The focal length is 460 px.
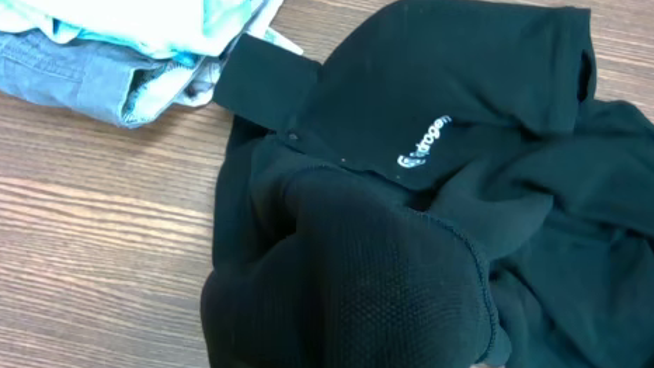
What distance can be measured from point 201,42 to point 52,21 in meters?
0.103

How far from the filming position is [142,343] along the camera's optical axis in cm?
35.8

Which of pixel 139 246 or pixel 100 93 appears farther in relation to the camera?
pixel 139 246

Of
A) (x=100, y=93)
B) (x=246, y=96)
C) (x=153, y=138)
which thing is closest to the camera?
(x=100, y=93)

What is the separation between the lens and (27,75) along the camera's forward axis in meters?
0.319

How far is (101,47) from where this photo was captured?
316mm

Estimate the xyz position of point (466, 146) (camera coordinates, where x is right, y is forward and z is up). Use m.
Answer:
(0.117, 0.378, 0.031)

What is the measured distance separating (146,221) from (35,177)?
0.320 feet

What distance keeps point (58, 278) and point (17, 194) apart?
7.7 cm

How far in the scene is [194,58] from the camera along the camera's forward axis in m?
0.326

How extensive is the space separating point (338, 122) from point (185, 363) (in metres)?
0.225

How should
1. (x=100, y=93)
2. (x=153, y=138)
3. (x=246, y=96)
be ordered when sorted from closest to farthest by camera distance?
(x=100, y=93) < (x=246, y=96) < (x=153, y=138)

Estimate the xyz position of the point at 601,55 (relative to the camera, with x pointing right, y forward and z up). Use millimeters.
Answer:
(268, 432, 125)

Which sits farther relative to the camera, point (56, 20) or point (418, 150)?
point (418, 150)

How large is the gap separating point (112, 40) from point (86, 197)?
137 mm

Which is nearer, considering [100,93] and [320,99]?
[100,93]

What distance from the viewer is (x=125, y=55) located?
0.309 meters

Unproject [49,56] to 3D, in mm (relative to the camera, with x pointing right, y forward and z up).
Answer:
(-195, 325, 89)

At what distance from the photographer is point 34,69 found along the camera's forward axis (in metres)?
0.320

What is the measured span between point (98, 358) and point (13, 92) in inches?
8.13

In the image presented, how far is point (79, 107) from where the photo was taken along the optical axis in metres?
0.310

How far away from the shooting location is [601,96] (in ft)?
1.390

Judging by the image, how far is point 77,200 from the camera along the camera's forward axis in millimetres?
377
